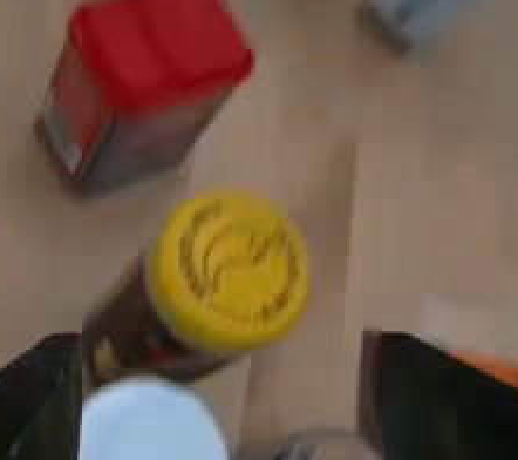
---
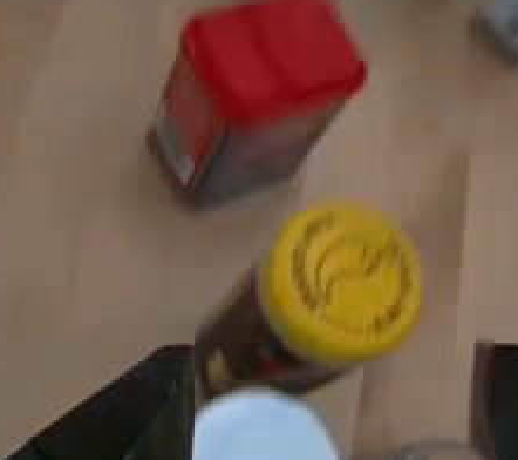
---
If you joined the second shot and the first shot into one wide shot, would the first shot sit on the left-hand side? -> no
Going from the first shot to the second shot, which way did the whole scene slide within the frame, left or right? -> right
